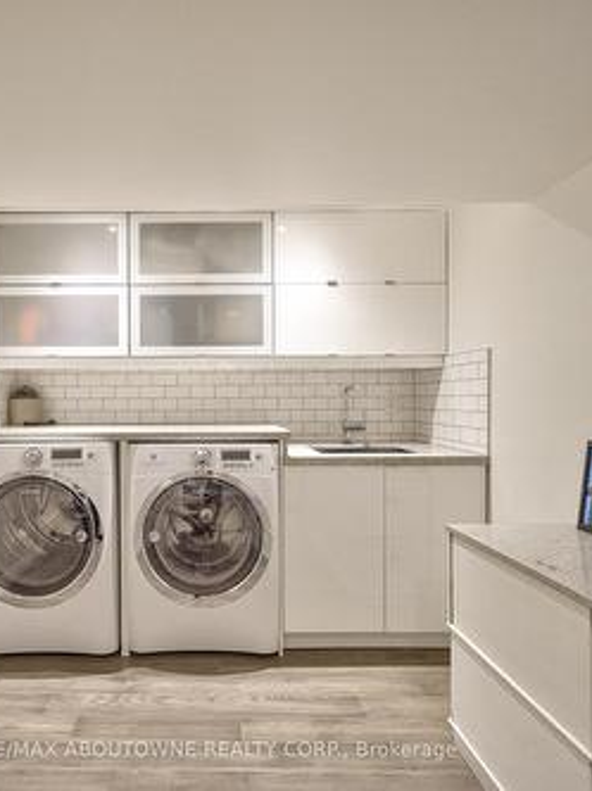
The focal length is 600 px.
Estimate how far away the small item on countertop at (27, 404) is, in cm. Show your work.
Edge pixels: (26, 383), (26, 425)
Actual size ≈ 24.5 cm
Apparent size = 425 - 383 = 42 px
Distance = focal length × actual size / apparent size = 600 × 24.5 / 42 = 350.0 cm
